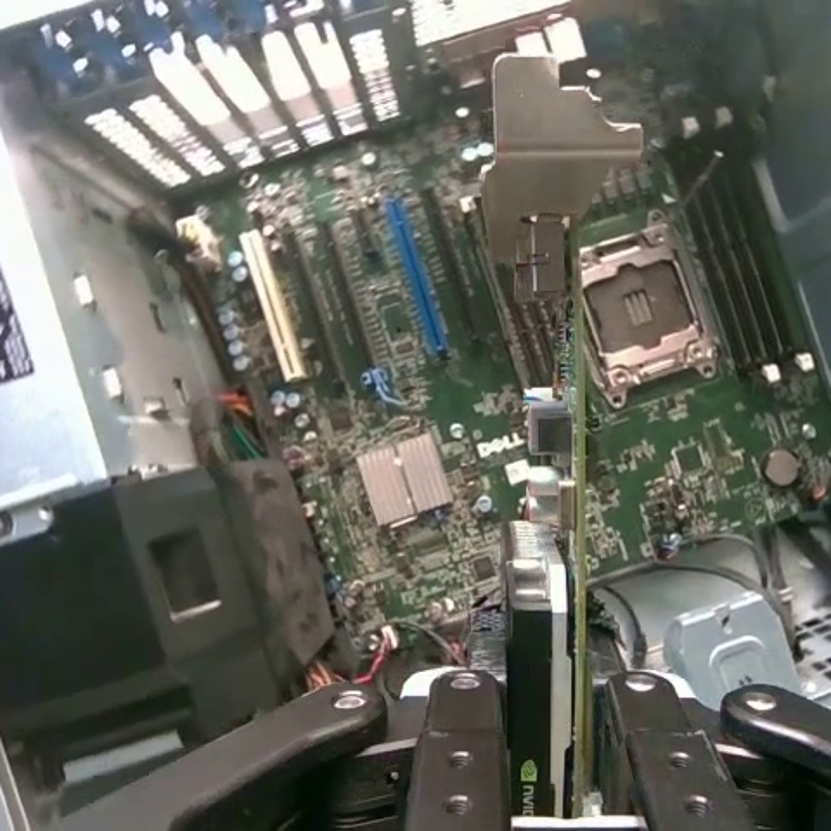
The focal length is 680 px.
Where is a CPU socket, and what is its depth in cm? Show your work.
Pixel: (644, 307)
Edge pixels: (617, 240), (661, 376)
Size in the image = sqrt((661 - 617)^2 + (376 - 240)^2) = 143 px
Physical size ≈ 8.3 cm
Depth = focal length * physical size / size in the image = 680 * 8.3 / 143 = 39.5 cm
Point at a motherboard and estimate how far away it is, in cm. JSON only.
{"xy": [395, 354], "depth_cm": 39.1}
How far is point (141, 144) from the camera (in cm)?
32.8
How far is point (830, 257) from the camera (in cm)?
35.5
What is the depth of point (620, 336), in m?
0.39
